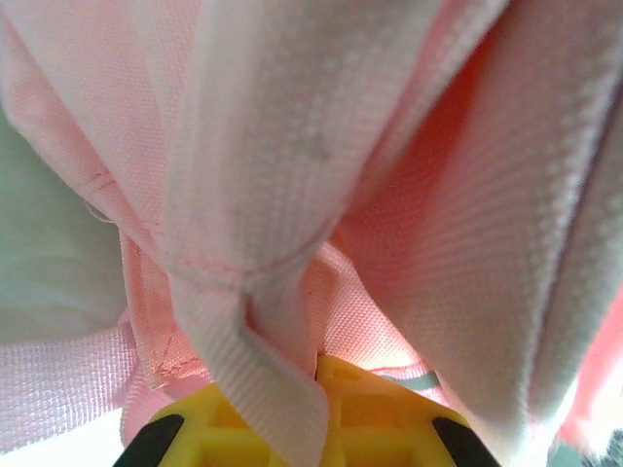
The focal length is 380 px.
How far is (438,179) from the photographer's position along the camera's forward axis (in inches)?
2.44

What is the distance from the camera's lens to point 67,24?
0.308ft

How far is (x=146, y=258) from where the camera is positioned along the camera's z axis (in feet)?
0.347

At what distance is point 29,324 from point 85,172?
0.144 feet

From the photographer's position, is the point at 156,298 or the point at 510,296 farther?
the point at 156,298

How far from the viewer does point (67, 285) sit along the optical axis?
0.353 feet

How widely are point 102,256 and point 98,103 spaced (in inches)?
1.74

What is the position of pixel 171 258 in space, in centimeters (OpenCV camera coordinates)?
(-2.3, 0.4, 6.5)

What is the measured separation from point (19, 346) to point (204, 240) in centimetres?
7.8

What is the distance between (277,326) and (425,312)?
2.8 centimetres

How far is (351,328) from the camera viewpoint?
0.331 feet

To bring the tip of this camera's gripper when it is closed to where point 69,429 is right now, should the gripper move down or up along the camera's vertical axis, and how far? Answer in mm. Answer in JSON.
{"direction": "down", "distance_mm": 21}

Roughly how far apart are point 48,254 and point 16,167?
0.024 m

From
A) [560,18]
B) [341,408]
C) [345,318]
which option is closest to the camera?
[560,18]

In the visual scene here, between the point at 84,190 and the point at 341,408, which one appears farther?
the point at 84,190

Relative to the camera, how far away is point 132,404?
0.386 feet

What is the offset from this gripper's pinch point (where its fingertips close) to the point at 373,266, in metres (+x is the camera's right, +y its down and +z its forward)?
(0.013, -0.028, -0.016)

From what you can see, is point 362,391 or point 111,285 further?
point 111,285

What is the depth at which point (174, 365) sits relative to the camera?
11.3 centimetres

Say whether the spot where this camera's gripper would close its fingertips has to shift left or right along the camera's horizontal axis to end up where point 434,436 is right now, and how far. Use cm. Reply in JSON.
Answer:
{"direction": "right", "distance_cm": 1.9}

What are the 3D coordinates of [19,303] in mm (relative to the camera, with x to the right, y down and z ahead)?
(-76, 18, 101)

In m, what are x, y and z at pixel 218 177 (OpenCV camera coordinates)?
(-0.013, -0.009, 0.056)

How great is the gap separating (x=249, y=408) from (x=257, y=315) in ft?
0.048

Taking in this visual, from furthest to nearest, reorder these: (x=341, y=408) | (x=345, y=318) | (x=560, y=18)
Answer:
(x=345, y=318), (x=341, y=408), (x=560, y=18)

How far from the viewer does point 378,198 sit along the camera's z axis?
2.70 inches

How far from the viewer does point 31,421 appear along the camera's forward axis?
0.336 feet

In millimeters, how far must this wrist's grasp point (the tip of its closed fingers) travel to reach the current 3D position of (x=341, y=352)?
13
